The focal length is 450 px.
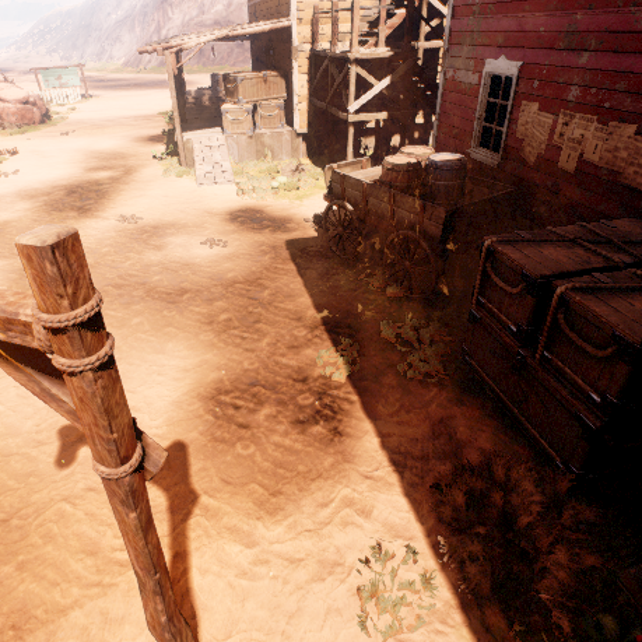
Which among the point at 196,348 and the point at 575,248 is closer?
the point at 575,248

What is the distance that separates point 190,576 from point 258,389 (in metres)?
2.27

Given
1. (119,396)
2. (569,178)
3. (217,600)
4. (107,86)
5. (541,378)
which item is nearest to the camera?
(119,396)

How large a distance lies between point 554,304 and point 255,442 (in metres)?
3.36

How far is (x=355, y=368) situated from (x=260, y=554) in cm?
263

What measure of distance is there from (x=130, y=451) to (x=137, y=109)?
28.5 m

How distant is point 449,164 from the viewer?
7.16 m

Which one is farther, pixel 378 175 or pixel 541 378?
pixel 378 175

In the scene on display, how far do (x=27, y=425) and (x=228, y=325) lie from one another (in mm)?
2934

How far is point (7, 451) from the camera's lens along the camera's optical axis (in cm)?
488

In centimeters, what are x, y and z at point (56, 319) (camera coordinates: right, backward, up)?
(-94, -152, 1)

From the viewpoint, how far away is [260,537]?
421 centimetres

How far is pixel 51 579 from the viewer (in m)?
3.84

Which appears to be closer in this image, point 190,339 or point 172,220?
point 190,339

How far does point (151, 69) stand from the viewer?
49787mm

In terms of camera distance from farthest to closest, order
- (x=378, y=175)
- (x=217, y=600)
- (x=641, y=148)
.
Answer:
1. (x=378, y=175)
2. (x=641, y=148)
3. (x=217, y=600)

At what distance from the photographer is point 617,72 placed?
5651 millimetres

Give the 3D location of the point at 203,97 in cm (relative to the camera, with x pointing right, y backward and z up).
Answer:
(-616, -2196, 1171)

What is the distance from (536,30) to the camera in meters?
6.67

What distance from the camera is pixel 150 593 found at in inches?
104

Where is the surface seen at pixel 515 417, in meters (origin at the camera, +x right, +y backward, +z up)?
(2.16, -5.36, -1.05)

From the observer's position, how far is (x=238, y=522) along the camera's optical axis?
4.31m

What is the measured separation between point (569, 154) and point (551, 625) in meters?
5.78
